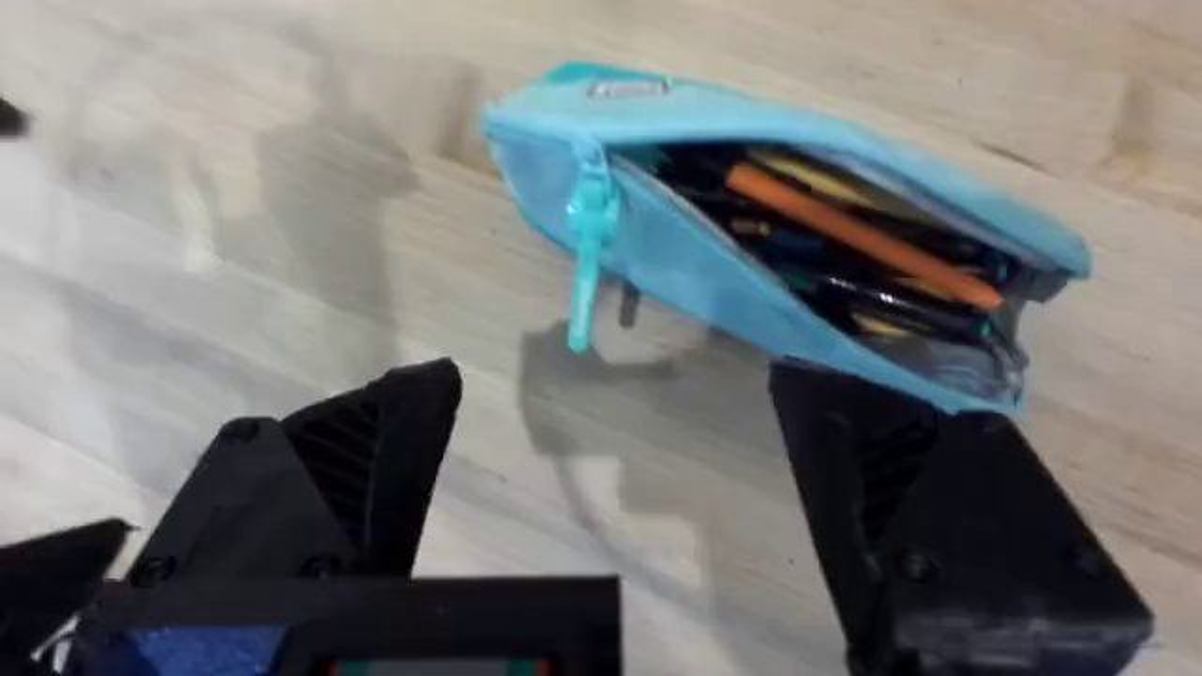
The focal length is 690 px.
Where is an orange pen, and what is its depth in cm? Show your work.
Position in the image: (855, 237)
Opposite edges: (728, 171), (1000, 304)
Size in pixels = sqrt((1000 - 728)**2 + (304 - 171)**2) = 303 px
True size ~ 11.4 cm
Distance from the camera = focal length * true size / size in pixels = 690 * 11.4 / 303 = 26.0 cm
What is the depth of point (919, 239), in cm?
27.0
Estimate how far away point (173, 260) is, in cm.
37.0
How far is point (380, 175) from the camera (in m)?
0.347
